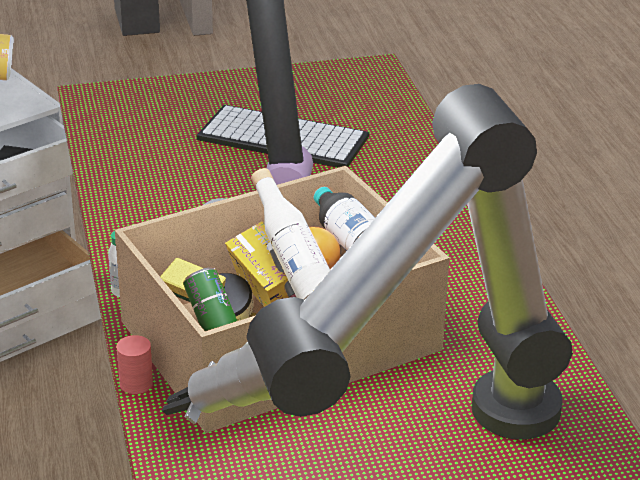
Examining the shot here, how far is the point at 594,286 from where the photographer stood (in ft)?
11.404

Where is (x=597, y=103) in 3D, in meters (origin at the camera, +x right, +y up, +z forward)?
(0.822, 0.404, 4.263)

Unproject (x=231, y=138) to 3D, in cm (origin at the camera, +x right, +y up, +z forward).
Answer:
(-16.6, 19.1, 270.4)

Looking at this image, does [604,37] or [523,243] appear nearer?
[523,243]

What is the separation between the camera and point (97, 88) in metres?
2.895

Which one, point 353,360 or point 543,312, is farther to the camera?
point 353,360

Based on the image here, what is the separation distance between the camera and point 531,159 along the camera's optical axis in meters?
1.770

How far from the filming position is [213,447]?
2003mm

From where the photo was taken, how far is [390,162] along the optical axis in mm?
2665

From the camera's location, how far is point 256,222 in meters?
2.270

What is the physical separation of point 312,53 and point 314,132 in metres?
1.832

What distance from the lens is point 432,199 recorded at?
5.676 feet

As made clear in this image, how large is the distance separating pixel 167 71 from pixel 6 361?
145.0 cm

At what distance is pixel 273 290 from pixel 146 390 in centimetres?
23.6

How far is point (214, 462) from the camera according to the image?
6.487ft

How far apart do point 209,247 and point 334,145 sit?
513 mm

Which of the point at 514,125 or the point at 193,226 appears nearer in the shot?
the point at 514,125
